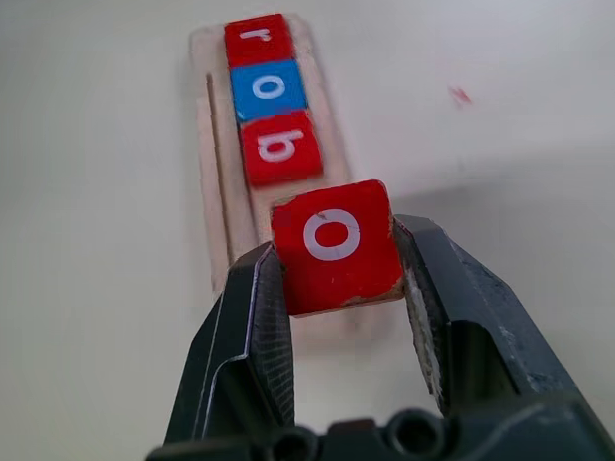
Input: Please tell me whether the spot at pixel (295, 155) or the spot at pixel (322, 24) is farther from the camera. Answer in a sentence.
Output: That would be the spot at pixel (322, 24).
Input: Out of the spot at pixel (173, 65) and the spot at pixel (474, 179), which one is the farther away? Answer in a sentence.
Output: It would be the spot at pixel (173, 65).
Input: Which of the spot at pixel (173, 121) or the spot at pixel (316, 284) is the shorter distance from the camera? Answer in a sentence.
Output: The spot at pixel (316, 284) is closer to the camera.
